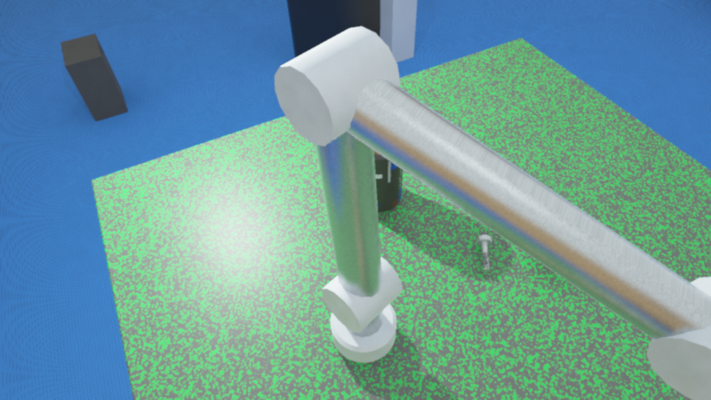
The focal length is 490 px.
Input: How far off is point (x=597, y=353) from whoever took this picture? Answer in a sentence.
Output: I'd say 542 mm.
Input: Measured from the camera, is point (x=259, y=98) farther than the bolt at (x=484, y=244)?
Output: yes
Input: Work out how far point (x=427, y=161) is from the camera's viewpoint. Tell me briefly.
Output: Roughly 302 mm from the viewpoint.
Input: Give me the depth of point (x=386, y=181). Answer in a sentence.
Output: It's roughly 635 mm from the lens.
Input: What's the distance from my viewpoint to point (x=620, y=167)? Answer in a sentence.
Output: Point (x=620, y=167) sits about 730 mm away.
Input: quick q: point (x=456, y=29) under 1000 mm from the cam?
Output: no
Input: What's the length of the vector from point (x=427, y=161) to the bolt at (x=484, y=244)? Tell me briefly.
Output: 359 mm
